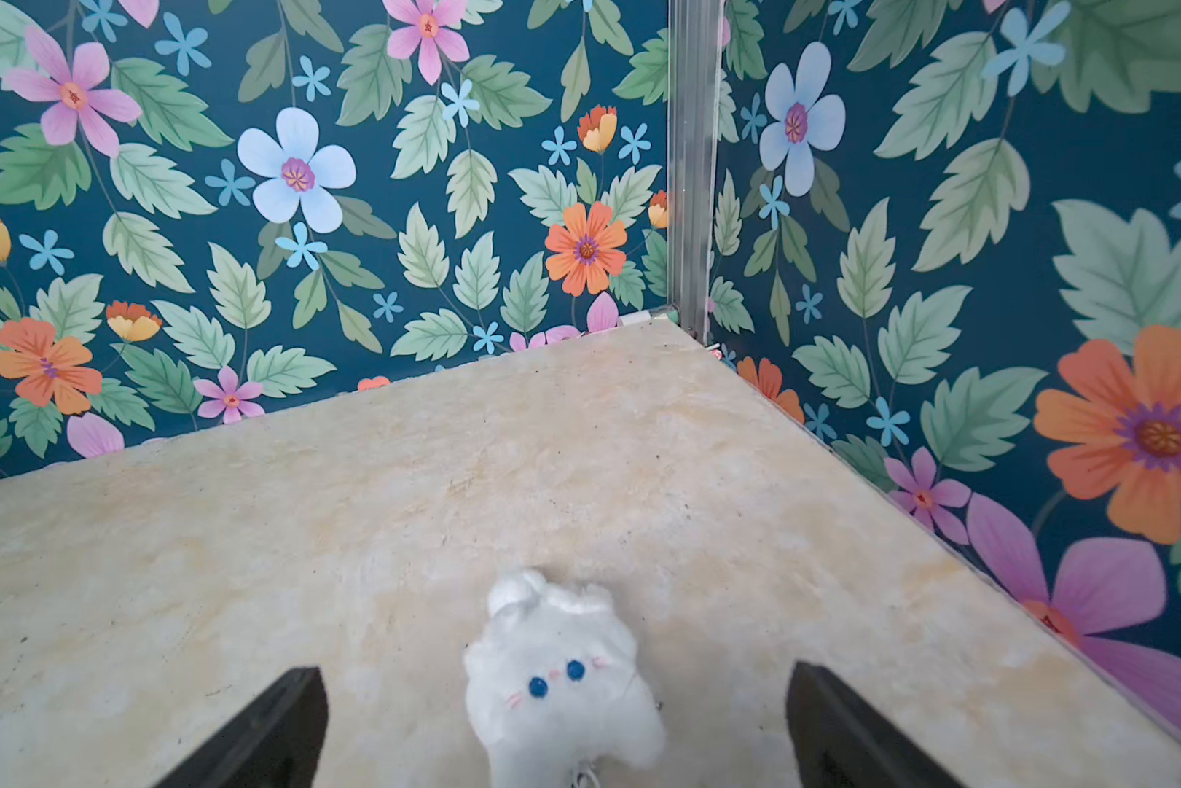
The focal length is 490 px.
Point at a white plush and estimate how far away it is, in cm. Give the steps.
Pixel: (551, 627)
Endpoints: (516, 574), (579, 767)
Apparent span = √((579 - 516)² + (767 - 574)²) = 203 px
True span ≈ 8.2 cm
Depth = focal length × true span / apparent span = 490 × 8.2 / 203 = 19.8 cm
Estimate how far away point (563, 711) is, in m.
0.18
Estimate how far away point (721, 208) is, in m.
0.45
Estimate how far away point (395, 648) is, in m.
0.24
